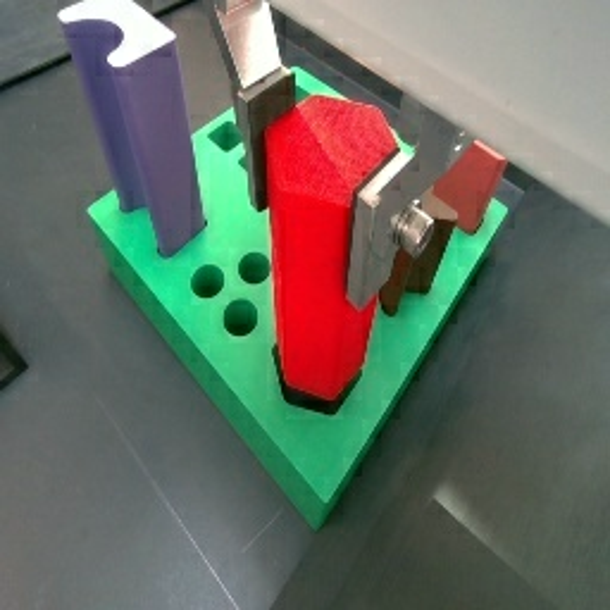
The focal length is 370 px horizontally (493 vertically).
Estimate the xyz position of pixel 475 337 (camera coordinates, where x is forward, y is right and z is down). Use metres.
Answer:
(0.255, 0.122, 0.017)

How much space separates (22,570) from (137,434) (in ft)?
0.255

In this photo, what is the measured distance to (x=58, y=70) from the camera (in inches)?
17.64

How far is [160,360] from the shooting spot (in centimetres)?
27.3

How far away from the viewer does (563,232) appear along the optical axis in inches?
11.02

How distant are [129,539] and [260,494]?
0.259 feet

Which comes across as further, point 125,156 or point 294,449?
point 125,156

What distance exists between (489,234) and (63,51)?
50.6 cm

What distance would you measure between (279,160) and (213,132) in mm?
219

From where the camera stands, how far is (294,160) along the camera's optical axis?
0.413 ft

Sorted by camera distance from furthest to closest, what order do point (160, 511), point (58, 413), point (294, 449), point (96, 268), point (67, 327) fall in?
1. point (96, 268)
2. point (67, 327)
3. point (58, 413)
4. point (160, 511)
5. point (294, 449)

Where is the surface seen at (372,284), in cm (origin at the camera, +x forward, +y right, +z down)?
(13.2, 2.6, -0.5)

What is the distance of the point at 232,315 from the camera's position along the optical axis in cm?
24.5

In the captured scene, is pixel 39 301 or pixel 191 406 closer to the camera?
pixel 191 406

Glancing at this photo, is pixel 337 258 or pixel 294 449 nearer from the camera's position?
pixel 337 258

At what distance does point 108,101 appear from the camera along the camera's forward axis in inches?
8.70

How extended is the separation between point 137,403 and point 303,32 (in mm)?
443

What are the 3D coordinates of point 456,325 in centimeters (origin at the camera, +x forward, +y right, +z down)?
(27.7, 11.8, 1.1)

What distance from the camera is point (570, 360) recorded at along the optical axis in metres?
0.192

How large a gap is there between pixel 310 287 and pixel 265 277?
0.131 m

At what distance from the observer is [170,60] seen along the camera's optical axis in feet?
0.628

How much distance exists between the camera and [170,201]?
0.760 feet

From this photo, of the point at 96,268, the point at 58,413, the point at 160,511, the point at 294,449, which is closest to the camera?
the point at 294,449
